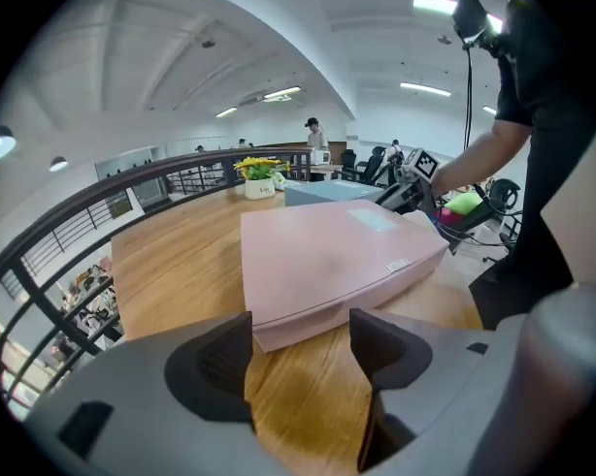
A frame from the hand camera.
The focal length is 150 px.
**Question:** What distance separates the pink folder at (329,255) from the camera? [metres] A rough figure will do.
**Answer:** 0.15 m, roughly.

**Question:** Could you estimate how far the spot at (370,127) is from the camera? [metres] A rough figure will do.
**Answer:** I'd estimate 3.73 m.

**Question:** So how far away from us is the spot at (313,331) in this picture? [metres] A rough figure will do.
**Answer:** Maybe 0.13 m.

**Question:** How far does the pink folder at (329,255) sit from the spot at (313,331)? [metres] A rough figure will do.
**Answer:** Around 0.08 m.

**Question:** At what distance from the camera does the spot at (270,251) appear? [metres] A rough figure will do.
**Answer:** Estimated at 0.14 m.

